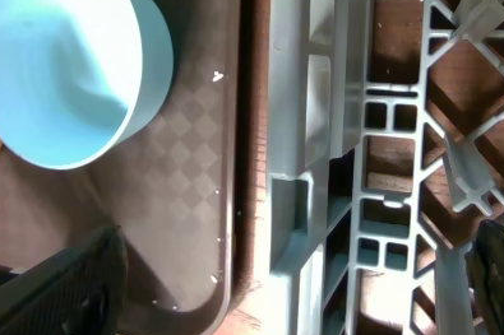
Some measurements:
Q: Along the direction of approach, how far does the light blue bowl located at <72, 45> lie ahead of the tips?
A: Looks like 19 cm.
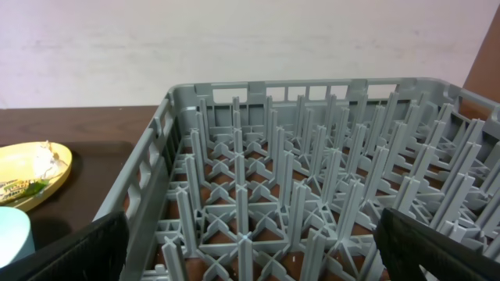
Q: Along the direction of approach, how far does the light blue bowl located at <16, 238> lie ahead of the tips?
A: Looks like 10 cm.
